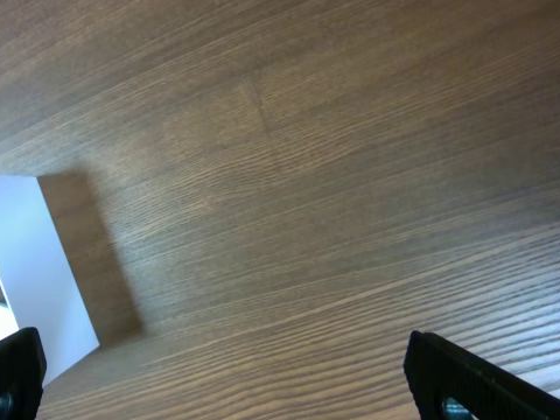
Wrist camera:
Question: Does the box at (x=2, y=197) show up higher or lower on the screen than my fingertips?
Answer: The box at (x=2, y=197) is higher in the picture.

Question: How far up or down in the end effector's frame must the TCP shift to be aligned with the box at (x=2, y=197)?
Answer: The up/down move of the end effector in its own frame that lines it up with the box at (x=2, y=197) is 6.0 cm down.

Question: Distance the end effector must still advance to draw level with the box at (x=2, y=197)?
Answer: Counting only the direction the gripper points, the box at (x=2, y=197) is ahead of the jaw tips by 23.8 cm.

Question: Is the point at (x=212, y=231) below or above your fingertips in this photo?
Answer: In the photo, the point at (x=212, y=231) is above the fingertips.

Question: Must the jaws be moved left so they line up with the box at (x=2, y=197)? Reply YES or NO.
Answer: YES

